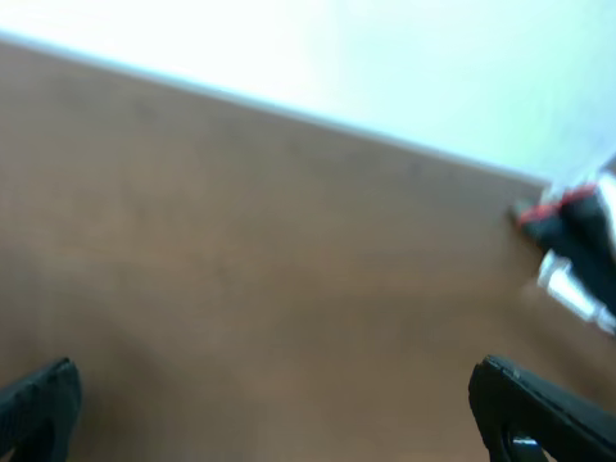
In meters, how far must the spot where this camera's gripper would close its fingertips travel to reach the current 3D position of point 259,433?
0.213

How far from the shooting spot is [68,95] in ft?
1.465

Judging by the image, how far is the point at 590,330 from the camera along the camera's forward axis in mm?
590

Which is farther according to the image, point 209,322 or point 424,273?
point 424,273

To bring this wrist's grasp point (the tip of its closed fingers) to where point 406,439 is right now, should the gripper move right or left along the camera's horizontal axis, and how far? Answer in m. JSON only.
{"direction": "right", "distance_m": 0.084}

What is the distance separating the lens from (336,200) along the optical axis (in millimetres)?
539

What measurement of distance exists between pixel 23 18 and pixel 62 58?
6.2 centimetres

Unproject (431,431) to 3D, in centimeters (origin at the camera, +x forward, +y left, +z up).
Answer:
(34.7, -10.1, -16.5)

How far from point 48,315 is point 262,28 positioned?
470 mm

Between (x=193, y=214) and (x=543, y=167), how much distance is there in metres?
0.866

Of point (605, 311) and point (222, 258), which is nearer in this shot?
point (222, 258)

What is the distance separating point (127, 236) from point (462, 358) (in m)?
0.344

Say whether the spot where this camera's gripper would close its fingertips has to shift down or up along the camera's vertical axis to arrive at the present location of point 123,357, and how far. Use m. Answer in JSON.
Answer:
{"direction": "down", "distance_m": 0.052}

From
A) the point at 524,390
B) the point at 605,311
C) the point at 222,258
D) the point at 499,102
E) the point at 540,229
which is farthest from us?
the point at 499,102

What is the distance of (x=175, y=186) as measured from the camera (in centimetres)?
42.0

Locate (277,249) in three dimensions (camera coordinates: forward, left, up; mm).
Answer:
(421, 31, -19)

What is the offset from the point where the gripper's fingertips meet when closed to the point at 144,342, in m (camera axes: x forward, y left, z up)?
(0.192, 0.108, -0.045)

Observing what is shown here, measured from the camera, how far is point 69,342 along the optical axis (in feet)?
0.863

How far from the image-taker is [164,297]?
32.1 cm

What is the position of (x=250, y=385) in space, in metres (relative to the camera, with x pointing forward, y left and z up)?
(0.302, 0.042, -0.113)

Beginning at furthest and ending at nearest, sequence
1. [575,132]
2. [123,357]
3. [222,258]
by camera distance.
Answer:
[575,132], [222,258], [123,357]

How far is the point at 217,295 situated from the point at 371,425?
15.9 centimetres

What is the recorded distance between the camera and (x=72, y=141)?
0.398 meters

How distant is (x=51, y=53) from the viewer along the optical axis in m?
0.492

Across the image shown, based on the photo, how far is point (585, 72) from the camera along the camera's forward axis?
2.636ft

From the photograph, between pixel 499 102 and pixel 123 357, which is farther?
pixel 499 102
